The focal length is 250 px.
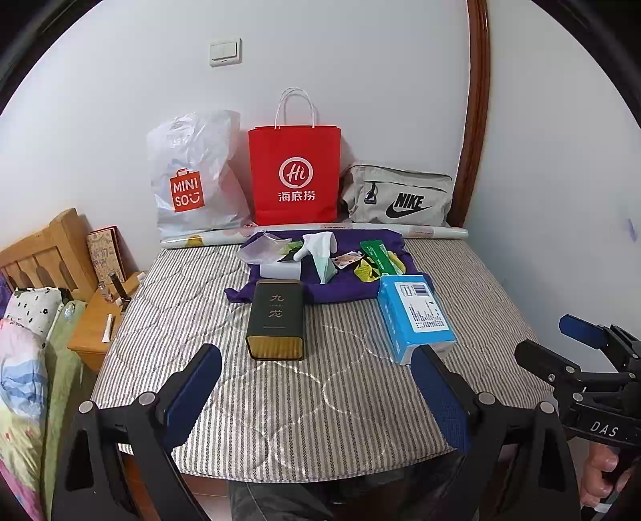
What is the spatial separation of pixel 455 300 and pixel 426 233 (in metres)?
0.25

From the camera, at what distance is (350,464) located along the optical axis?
0.24 m

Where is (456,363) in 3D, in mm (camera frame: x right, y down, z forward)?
(239, 145, 353)

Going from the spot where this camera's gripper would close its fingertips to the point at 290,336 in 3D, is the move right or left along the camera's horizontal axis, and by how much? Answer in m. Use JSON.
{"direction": "left", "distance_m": 0.035}

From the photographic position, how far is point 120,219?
650mm

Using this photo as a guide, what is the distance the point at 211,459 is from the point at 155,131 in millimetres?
696

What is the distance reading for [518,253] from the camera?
22.32 inches

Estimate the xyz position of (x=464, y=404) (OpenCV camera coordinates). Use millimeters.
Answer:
(50, 43, 65)

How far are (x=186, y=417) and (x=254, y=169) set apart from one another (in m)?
0.60

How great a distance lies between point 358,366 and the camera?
35.4cm

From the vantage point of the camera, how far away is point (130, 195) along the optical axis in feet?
2.01

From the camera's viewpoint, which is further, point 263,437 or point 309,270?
point 309,270

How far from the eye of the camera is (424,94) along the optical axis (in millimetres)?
561

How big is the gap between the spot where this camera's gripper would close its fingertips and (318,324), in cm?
29.4

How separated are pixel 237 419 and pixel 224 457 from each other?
0.06 metres

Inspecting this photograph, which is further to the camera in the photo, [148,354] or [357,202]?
[357,202]

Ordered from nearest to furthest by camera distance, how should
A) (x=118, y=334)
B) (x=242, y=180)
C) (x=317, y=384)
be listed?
1. (x=317, y=384)
2. (x=118, y=334)
3. (x=242, y=180)

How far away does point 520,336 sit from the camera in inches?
15.41

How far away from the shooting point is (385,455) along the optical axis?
0.25 metres

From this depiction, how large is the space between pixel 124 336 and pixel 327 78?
794 millimetres

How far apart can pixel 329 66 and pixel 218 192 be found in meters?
0.47

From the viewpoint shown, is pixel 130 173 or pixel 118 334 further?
pixel 130 173

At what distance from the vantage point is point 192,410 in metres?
0.08

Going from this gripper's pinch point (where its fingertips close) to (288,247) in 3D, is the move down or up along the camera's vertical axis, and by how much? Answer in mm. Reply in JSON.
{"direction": "up", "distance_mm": 103}

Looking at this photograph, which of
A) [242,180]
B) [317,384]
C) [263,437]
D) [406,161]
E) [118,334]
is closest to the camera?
[263,437]

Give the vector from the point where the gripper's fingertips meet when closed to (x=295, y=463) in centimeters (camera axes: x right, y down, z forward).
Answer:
(-2.6, 19.2, 10.9)

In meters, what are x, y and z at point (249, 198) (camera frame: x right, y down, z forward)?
(-0.193, -0.228, 0.664)
